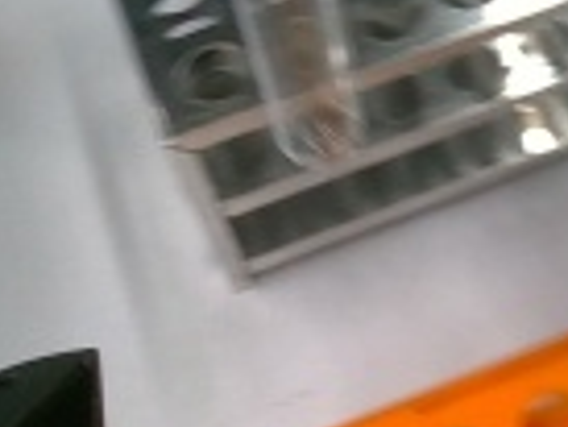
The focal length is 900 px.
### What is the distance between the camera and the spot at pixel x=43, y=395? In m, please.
0.086

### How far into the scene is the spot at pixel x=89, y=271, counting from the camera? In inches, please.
11.8

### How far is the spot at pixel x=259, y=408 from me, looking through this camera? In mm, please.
260

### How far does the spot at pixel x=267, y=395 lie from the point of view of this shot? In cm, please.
26.2

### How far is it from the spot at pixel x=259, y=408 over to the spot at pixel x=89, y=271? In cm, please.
7.7

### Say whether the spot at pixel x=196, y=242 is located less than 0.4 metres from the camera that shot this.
Yep.

